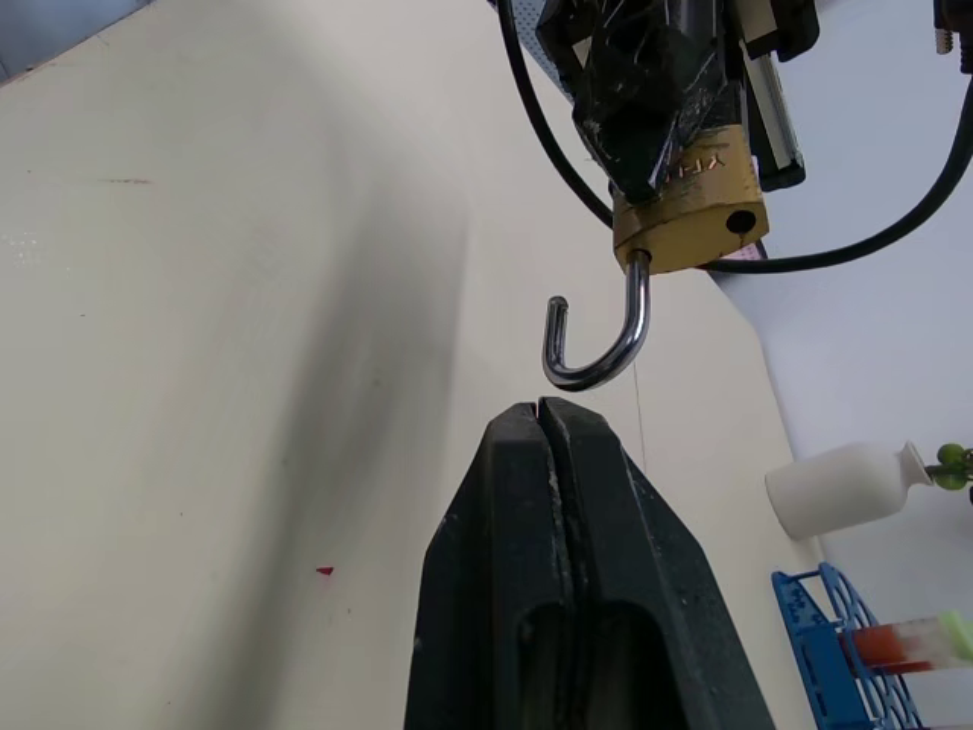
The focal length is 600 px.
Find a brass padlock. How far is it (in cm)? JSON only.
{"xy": [707, 213], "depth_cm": 10.1}
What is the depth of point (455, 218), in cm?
36.8
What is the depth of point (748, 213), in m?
0.101
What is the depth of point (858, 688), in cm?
46.0
